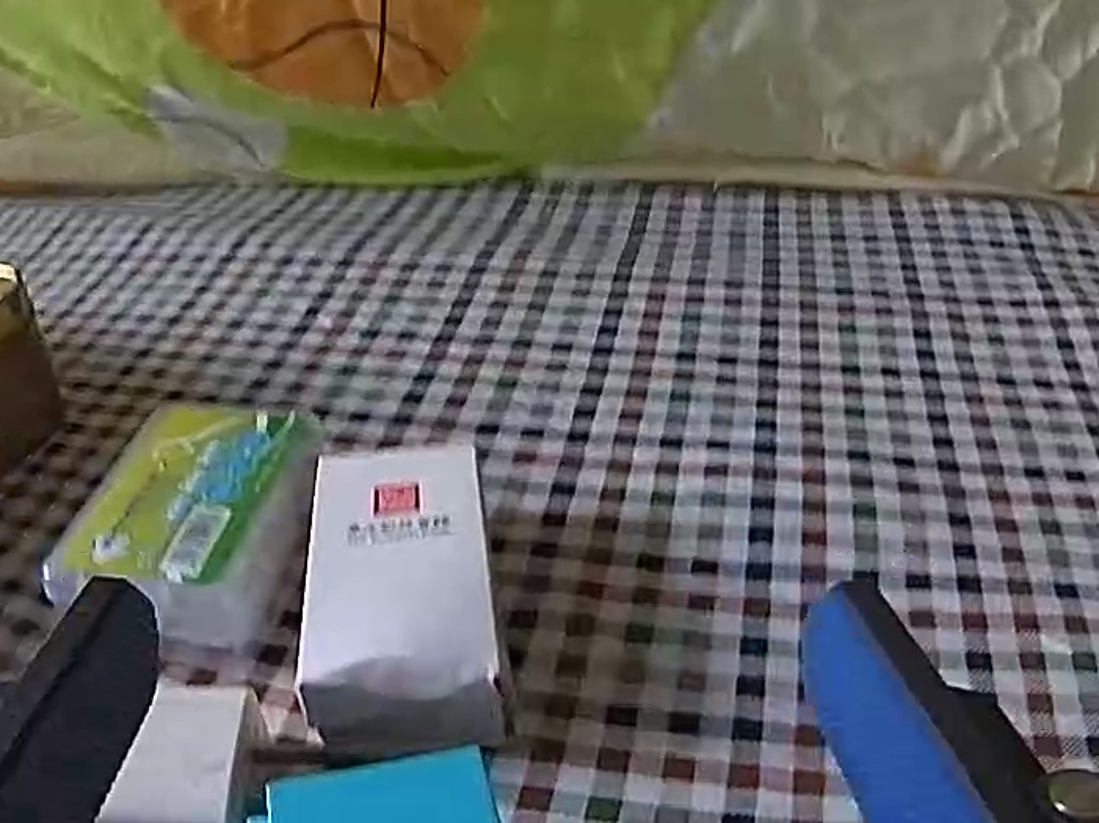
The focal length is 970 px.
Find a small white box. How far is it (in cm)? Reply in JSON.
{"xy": [400, 640], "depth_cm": 18.5}
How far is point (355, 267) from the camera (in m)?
0.39
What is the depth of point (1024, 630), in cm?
19.6
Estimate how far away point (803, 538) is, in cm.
23.4
